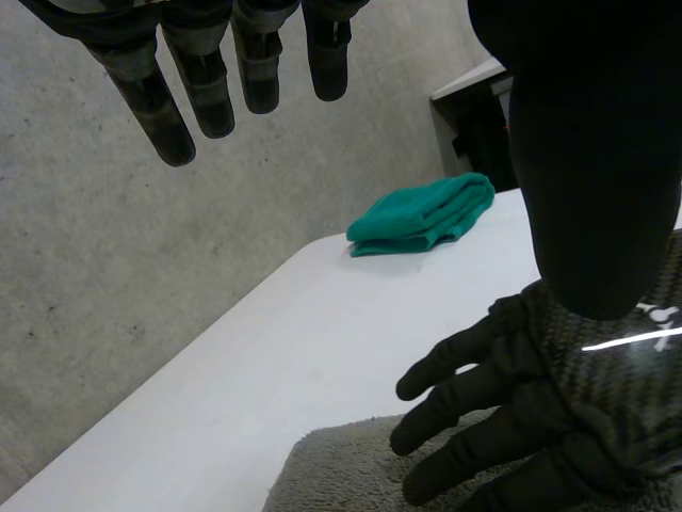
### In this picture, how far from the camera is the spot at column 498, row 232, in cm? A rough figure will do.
57 cm

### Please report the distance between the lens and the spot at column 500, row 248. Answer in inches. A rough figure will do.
21 in

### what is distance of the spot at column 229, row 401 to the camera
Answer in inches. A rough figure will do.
19 in

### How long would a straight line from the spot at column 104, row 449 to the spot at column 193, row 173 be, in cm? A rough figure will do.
47 cm

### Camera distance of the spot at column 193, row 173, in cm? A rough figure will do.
77 cm

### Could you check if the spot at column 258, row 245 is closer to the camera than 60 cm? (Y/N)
N

